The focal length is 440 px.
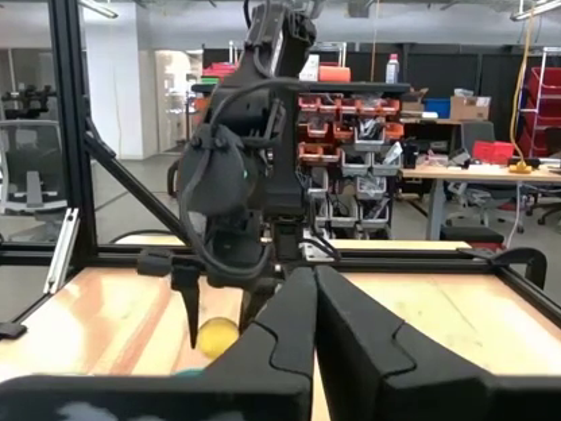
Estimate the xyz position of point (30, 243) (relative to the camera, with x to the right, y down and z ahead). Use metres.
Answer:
(-0.467, 0.062, 0.794)

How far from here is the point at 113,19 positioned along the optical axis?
15.464 feet

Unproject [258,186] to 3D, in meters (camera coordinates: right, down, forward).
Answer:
(-0.022, -0.022, 0.413)

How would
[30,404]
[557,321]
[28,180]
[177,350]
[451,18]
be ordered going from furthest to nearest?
[451,18] → [28,180] → [557,321] → [177,350] → [30,404]

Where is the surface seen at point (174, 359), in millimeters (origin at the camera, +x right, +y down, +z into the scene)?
(-122, 171, 495)

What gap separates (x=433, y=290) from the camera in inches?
27.36

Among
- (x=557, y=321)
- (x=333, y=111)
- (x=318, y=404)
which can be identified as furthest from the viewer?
(x=333, y=111)

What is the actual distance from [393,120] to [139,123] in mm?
3465

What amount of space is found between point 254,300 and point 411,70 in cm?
373.7

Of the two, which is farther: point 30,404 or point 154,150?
point 154,150

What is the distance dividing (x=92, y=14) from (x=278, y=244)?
497.0cm

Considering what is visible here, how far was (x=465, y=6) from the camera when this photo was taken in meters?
4.61

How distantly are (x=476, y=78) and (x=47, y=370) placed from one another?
13.302 feet

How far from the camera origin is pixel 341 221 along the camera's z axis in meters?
2.35

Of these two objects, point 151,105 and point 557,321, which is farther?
point 151,105

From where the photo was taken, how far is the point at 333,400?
0.08m

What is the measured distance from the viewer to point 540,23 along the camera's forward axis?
14.988ft

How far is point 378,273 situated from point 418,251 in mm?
123

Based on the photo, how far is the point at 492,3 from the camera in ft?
15.01

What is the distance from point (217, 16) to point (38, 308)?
4.75 m

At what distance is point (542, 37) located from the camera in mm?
4568

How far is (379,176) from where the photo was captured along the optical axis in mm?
2236

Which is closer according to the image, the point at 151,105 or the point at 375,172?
the point at 375,172
